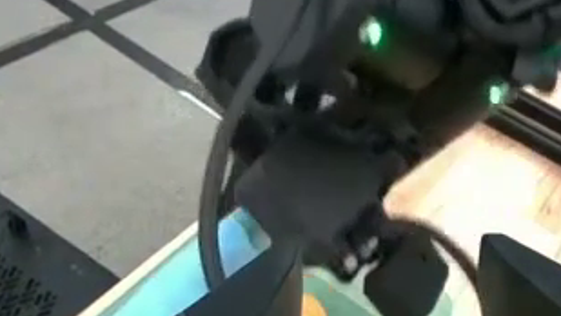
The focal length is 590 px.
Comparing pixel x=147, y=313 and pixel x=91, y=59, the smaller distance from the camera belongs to pixel x=147, y=313.
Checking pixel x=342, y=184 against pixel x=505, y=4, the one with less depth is pixel x=505, y=4.
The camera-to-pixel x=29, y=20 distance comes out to 85.3 inches.
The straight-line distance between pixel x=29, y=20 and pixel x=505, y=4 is 87.2 inches.
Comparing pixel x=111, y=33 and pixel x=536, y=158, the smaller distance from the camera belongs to pixel x=536, y=158.
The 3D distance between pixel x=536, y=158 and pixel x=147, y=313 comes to 18.8 inches.
